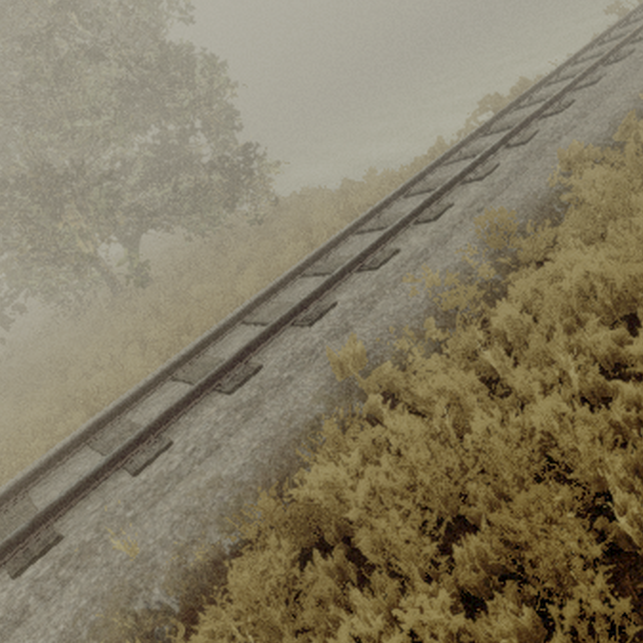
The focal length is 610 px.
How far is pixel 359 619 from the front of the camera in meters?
4.32

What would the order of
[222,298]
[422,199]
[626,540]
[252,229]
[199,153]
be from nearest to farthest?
[626,540] < [422,199] < [222,298] < [199,153] < [252,229]

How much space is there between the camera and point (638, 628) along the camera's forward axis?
322 centimetres

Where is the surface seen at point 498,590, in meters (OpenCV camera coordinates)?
(1.19, 1.78, 4.13)

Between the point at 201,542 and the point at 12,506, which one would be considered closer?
the point at 201,542

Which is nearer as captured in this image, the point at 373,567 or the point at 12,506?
the point at 373,567

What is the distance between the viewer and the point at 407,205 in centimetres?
1115

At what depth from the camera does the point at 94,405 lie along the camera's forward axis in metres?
11.4

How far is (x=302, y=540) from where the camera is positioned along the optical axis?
5.38m

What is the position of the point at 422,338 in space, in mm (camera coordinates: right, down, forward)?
(1178, 181, 6997)

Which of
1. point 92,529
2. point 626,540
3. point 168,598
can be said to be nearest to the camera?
point 626,540

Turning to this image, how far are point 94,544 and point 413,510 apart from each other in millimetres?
3502

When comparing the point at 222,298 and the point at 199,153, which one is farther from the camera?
the point at 199,153

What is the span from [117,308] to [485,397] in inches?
532

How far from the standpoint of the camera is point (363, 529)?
15.9 ft

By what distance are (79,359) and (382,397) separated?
11.2 m

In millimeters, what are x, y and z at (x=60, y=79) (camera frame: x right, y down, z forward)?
(-5757, -5399, 13562)

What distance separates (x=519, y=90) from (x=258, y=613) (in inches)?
635

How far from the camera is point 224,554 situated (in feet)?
18.5

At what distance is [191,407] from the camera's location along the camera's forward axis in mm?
7724

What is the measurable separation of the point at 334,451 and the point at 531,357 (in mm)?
2082

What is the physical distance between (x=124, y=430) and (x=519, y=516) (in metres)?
5.78
